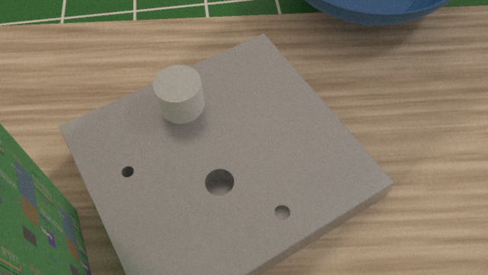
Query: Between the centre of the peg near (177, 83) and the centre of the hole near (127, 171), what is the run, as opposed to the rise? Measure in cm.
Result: 5.6
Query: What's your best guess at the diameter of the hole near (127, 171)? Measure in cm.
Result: 0.7
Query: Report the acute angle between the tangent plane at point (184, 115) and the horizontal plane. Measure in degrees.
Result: 90
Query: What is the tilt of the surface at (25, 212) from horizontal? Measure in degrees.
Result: 90
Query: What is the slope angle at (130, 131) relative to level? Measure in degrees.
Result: 0
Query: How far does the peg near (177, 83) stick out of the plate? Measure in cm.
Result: 2.2
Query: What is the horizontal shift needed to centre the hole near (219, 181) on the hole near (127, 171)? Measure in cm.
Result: 5.4
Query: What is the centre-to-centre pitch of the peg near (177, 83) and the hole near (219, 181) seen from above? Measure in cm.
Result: 6.1
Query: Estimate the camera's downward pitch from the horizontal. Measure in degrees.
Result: 58
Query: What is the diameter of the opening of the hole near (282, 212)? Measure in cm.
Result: 0.9
